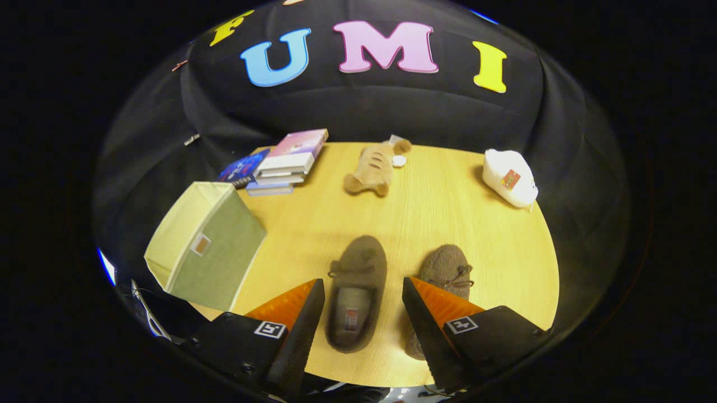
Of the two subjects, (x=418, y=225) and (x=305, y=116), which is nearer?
(x=418, y=225)

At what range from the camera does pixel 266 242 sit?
15.24 inches

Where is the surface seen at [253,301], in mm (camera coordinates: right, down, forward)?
(-225, 218, 280)

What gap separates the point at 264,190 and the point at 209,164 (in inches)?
29.08

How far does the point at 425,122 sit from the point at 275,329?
76.6cm

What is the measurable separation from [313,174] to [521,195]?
60.6cm

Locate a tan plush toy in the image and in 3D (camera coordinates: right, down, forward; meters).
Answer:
(372, 167), at (0.024, -0.119, 0.452)

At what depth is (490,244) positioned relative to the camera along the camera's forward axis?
319mm

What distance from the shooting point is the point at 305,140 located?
550 millimetres

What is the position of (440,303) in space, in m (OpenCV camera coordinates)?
(0.049, 0.069, 0.095)

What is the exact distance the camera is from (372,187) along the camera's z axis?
0.455 meters

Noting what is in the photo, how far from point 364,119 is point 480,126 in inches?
18.98

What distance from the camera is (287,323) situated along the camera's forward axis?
7.4 centimetres

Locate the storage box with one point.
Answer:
(205, 245)

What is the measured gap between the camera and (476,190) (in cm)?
43.6

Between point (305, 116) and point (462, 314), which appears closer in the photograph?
point (462, 314)

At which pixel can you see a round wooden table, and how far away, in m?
(442, 207), 0.408 m

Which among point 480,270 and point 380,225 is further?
point 380,225

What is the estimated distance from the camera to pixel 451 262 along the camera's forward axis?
10.16 inches

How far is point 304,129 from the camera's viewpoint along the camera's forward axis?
28.76 inches
